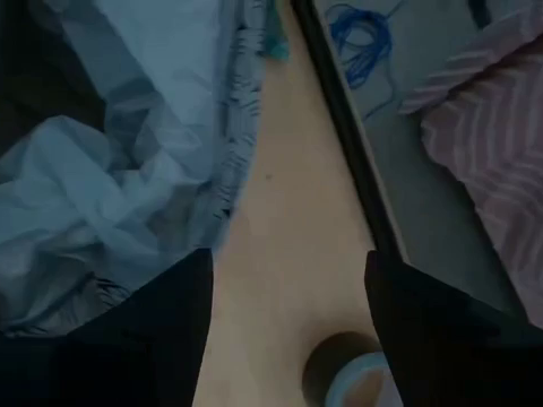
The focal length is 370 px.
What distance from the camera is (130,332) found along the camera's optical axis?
59mm

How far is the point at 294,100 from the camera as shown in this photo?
16.26 inches

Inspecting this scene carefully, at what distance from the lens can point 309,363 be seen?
0.380 meters

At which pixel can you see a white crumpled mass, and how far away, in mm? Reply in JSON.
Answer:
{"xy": [55, 221], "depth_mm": 93}

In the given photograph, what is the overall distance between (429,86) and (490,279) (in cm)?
62.5

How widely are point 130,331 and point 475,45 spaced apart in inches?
41.66

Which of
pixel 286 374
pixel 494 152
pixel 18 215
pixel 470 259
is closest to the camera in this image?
pixel 18 215

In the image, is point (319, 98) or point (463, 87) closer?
point (319, 98)

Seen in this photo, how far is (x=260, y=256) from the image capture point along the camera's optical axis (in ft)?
1.279

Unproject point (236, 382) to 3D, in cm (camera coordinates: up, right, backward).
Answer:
(-18.4, -3.6, -37.2)

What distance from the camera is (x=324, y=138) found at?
0.416m

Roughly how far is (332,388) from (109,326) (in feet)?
0.992

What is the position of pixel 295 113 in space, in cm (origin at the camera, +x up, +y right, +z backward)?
(10.0, 2.7, -41.2)

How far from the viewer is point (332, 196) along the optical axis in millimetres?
412

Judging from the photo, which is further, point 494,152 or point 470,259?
point 470,259

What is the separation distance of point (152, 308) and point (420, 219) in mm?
1193

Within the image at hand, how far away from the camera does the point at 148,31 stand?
0.330 ft

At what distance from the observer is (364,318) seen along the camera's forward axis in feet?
1.329
